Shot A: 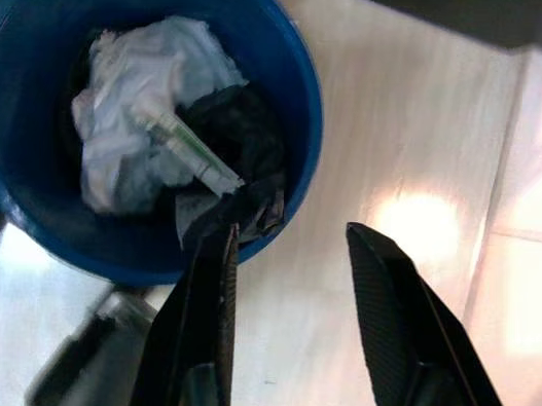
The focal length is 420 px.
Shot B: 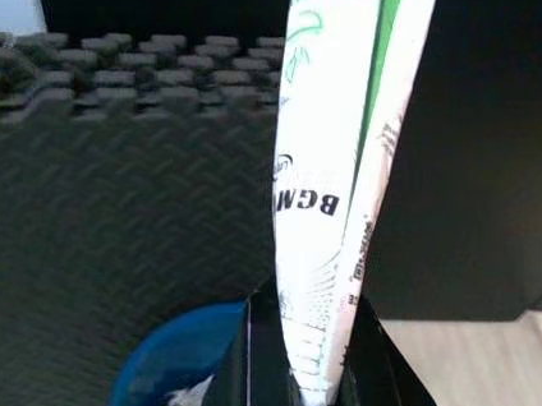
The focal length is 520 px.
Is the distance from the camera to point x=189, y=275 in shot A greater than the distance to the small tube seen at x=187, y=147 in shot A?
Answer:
No
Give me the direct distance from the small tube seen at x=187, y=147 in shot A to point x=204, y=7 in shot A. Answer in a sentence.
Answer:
The small tube seen at x=187, y=147 in shot A and point x=204, y=7 in shot A are 16.1 cm apart.
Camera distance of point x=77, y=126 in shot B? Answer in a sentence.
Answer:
The camera depth at point x=77, y=126 in shot B is 45.5 cm.
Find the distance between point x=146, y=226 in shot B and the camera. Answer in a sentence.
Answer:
Point x=146, y=226 in shot B has a depth from the camera of 55.5 cm.
